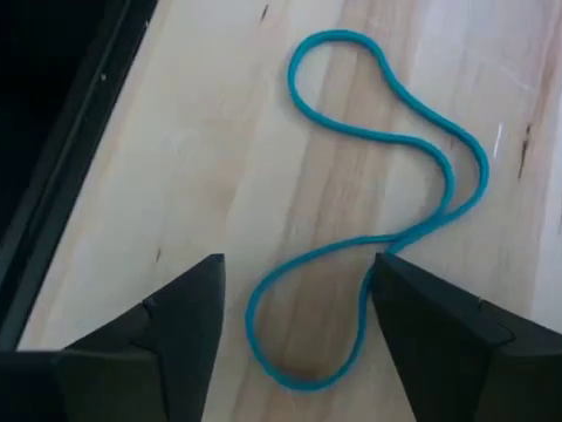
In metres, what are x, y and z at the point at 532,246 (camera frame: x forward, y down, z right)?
(0.113, 0.010, 0.073)

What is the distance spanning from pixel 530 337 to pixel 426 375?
2.3 centimetres

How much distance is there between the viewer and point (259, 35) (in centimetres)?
12.6

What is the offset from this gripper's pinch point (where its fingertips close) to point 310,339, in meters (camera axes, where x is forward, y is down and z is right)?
(0.003, 0.020, 0.001)

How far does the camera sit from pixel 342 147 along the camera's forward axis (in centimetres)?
11.9

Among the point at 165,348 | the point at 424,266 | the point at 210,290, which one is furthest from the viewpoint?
the point at 424,266

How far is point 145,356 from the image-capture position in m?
0.053

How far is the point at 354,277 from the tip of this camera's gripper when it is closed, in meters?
0.015

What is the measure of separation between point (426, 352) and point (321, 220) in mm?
48

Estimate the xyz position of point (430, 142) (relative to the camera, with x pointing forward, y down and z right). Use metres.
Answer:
(0.118, -0.021, 0.046)

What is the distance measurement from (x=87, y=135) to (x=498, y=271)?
0.443 feet

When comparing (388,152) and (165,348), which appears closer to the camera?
(165,348)

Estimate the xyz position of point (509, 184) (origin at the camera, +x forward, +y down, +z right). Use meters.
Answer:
(0.115, -0.008, 0.069)

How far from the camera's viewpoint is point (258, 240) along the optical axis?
116 mm

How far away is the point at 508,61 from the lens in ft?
0.396

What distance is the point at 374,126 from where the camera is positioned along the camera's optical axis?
12.0 cm

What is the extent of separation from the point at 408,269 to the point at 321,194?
35 mm

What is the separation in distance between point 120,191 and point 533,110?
131 mm

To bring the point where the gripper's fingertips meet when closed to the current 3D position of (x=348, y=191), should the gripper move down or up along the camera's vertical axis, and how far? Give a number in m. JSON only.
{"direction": "up", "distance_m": 0.024}

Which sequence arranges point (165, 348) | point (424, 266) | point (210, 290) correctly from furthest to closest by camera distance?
point (424, 266), point (210, 290), point (165, 348)

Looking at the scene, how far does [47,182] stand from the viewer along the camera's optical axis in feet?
0.396

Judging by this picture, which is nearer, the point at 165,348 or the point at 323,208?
the point at 165,348

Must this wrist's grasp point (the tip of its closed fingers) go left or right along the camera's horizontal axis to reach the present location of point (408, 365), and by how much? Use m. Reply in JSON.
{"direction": "right", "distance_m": 0.021}

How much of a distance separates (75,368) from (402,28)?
130 millimetres

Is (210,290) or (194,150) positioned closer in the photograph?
(210,290)

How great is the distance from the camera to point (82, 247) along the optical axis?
0.119 m

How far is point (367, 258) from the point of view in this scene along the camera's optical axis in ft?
0.375
